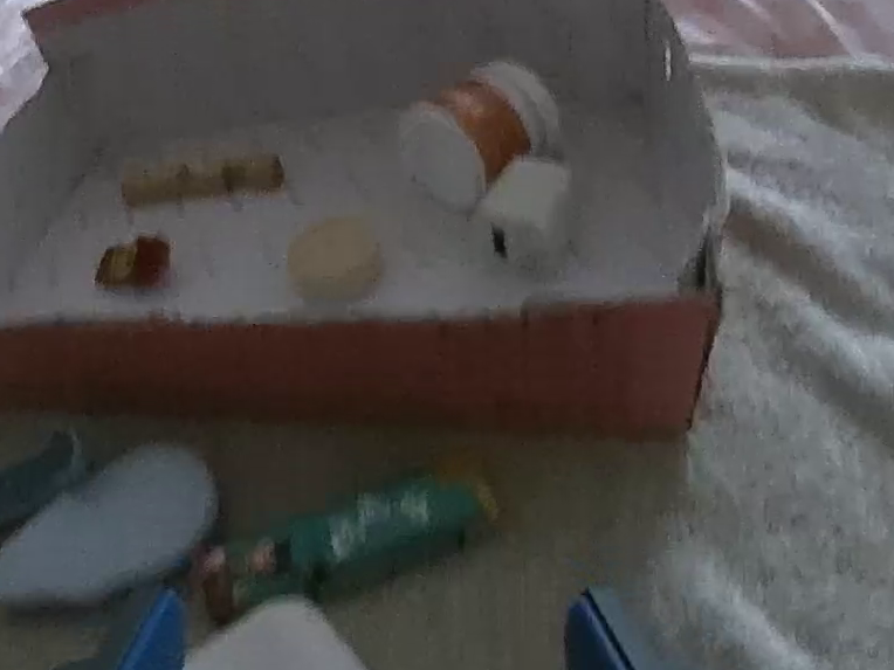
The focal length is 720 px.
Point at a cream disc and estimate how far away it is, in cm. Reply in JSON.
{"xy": [334, 254], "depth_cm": 23.0}
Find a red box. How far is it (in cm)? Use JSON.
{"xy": [308, 374], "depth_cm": 18.6}
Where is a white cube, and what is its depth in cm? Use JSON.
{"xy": [530, 211], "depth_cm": 20.3}
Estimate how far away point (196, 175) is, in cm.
28.5
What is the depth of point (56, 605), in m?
0.195
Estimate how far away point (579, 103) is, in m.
0.268
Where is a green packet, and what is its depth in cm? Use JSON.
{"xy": [355, 538], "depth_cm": 17.6}
